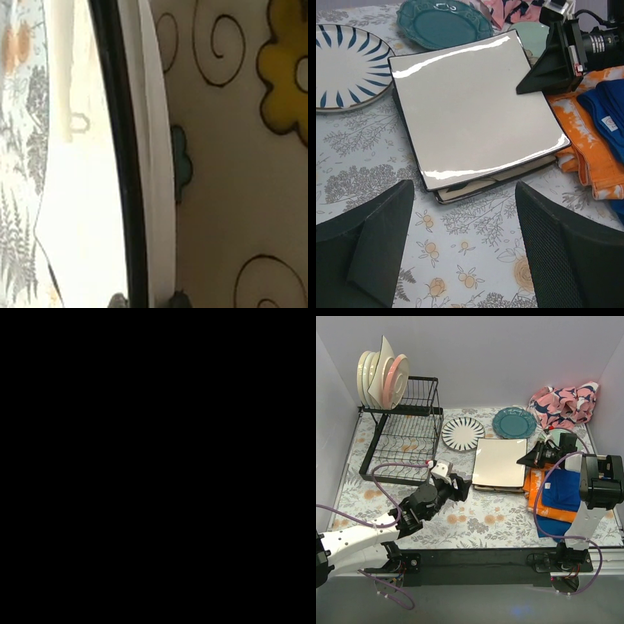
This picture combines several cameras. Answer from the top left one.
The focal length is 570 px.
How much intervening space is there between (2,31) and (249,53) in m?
0.332

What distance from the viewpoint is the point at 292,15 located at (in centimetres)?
16.9

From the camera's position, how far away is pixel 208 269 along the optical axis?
0.213 m

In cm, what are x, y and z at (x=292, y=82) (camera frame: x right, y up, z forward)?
(4.1, 2.1, 17.3)

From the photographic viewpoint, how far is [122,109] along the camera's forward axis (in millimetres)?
93

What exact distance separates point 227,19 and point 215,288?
9.5cm

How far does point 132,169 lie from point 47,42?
0.302 m

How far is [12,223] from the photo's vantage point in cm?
47.3

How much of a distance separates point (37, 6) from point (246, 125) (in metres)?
0.251

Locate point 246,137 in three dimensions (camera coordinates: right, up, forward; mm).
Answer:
(31, 5, 194)

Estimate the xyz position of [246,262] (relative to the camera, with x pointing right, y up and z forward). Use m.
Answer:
(0.032, -0.037, 0.193)

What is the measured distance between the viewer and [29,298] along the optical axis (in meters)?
0.436

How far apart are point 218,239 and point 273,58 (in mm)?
67

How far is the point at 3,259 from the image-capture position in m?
0.500

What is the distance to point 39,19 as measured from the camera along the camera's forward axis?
1.309 feet

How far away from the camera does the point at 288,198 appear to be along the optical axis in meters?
0.175

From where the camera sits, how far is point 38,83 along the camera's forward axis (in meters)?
0.403
